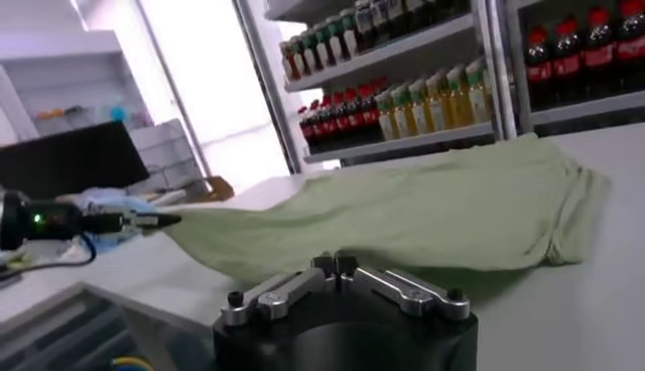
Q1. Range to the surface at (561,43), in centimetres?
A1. It's 99 centimetres away.

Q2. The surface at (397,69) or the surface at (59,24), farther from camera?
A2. The surface at (59,24) sits farther back.

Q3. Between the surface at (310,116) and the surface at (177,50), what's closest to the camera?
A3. The surface at (310,116), I think.

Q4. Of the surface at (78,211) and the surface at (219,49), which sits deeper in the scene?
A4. It's the surface at (219,49).

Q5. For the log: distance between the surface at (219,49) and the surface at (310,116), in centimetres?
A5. ~154 centimetres

